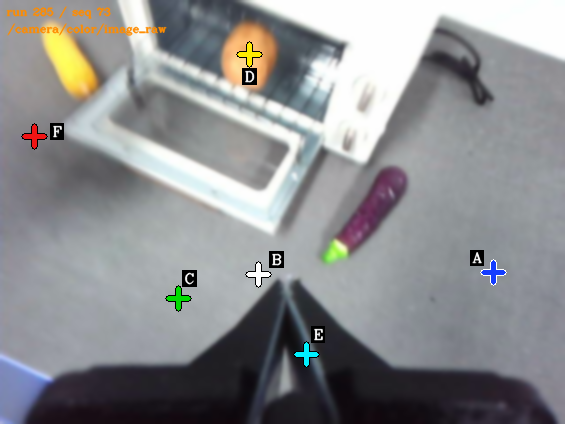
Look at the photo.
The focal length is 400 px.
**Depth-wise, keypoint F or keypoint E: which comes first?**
keypoint E

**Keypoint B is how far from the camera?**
49.4 centimetres

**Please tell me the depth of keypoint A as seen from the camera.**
52.6 centimetres

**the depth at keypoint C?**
47.1 centimetres

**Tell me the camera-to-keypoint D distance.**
46.7 centimetres

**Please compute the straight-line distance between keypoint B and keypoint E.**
40.8 centimetres

